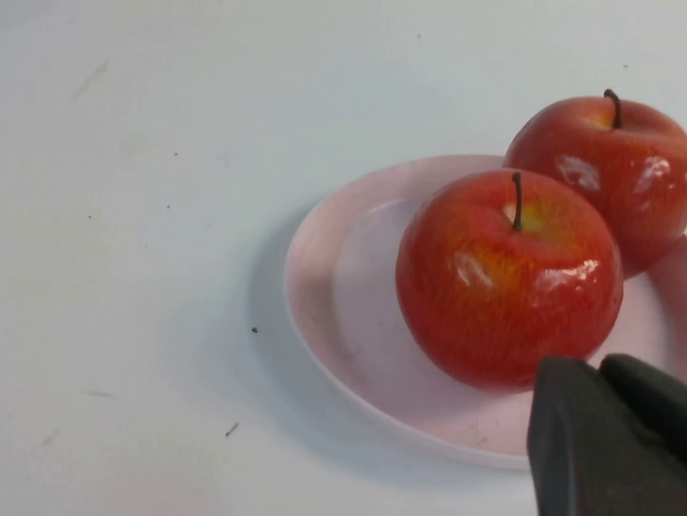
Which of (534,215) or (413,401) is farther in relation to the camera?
(413,401)

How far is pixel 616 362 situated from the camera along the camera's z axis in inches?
4.23

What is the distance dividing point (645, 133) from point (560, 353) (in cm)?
10.3

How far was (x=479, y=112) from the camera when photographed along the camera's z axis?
41.5cm

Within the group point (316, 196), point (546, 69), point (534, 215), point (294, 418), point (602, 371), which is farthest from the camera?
point (546, 69)

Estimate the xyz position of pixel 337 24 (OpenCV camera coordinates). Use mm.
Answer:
(-1, -195, 523)

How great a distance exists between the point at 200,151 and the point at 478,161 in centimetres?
16.3

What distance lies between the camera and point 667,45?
0.48 meters

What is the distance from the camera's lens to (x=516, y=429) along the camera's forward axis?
238mm

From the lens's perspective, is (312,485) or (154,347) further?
(154,347)

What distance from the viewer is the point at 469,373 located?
218mm

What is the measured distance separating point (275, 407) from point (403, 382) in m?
0.05

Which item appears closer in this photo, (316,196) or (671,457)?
(671,457)

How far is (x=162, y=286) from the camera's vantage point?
30.1 cm

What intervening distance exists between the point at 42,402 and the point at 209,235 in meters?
0.11

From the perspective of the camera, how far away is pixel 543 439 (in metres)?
0.11

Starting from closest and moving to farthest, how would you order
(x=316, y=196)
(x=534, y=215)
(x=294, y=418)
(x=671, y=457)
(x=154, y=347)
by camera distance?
(x=671, y=457), (x=534, y=215), (x=294, y=418), (x=154, y=347), (x=316, y=196)

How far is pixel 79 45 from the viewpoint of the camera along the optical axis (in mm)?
501

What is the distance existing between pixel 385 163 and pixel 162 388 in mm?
185

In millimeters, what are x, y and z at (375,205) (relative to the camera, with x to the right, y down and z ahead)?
(18, -31, 329)

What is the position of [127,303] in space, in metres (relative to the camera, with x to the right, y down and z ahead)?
(-0.096, 0.017, 0.294)

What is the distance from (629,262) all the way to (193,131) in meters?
0.27

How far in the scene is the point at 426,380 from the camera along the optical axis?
0.26m
